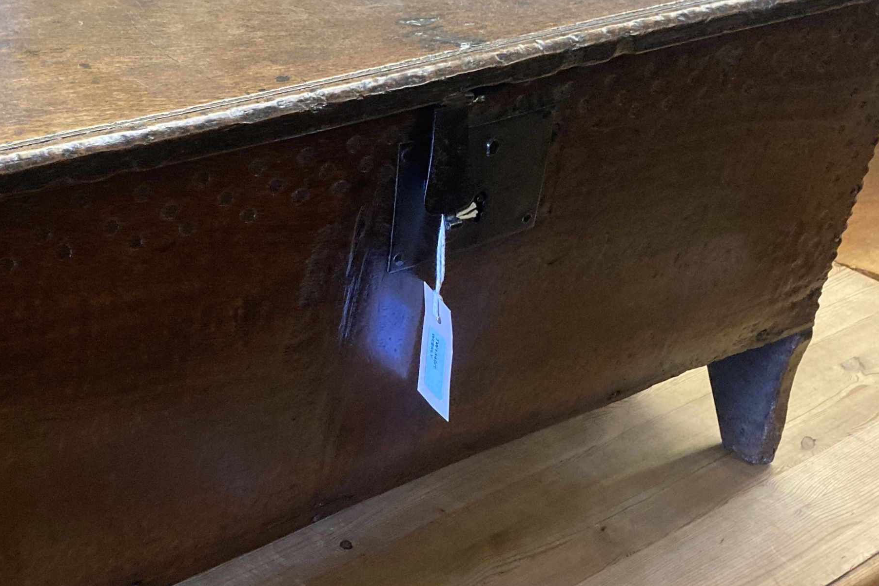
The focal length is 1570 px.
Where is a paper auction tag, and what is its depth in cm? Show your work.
Pixel: (436, 352)
Opposite edges: (432, 286), (445, 419)
Span in pixels = √((445 - 432)² + (419 - 286)²) = 134 px
Real span ≈ 9.1 cm
Distance from the camera = focal length × real span / span in pixels = 1570 × 9.1 / 134 = 106.6 cm
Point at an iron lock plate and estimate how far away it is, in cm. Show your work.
Pixel: (468, 181)
Opposite edges: (389, 244), (552, 114)
Span in pixels = √((552 - 389)² + (244 - 114)²) = 208 px
Real span ≈ 13.6 cm
Distance from the camera = focal length × real span / span in pixels = 1570 × 13.6 / 208 = 102.7 cm
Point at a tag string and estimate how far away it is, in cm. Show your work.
Pixel: (439, 270)
Opposite edges: (436, 323), (442, 216)
Span in pixels = √((442 - 436)² + (323 - 216)²) = 107 px
Real span ≈ 7.0 cm
Distance from the camera = focal length × real span / span in pixels = 1570 × 7.0 / 107 = 102.7 cm
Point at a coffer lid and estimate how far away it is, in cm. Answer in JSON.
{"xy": [177, 51], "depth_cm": 100.4}
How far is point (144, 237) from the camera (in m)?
0.936
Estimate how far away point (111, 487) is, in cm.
100.8
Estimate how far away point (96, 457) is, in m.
0.990
